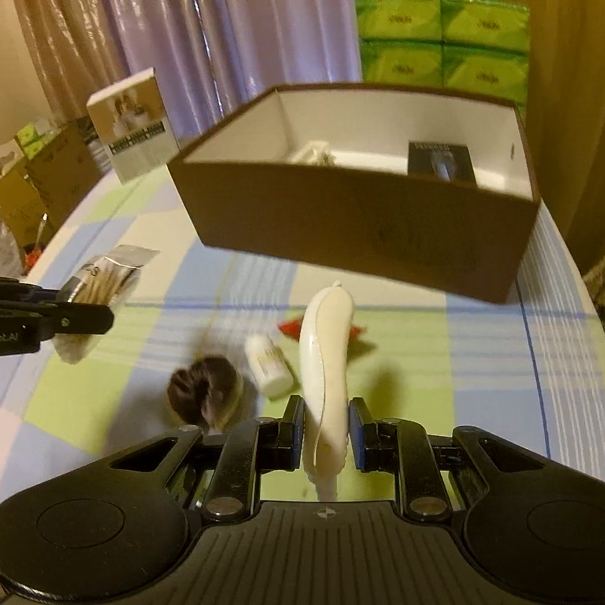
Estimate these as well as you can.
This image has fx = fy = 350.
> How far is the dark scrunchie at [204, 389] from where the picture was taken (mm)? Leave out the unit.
250
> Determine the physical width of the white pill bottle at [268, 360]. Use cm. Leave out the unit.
3.0
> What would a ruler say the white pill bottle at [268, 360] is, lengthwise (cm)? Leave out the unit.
5.5
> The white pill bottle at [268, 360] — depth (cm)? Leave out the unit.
26.4
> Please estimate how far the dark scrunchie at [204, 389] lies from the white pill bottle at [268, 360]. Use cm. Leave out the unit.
5.5
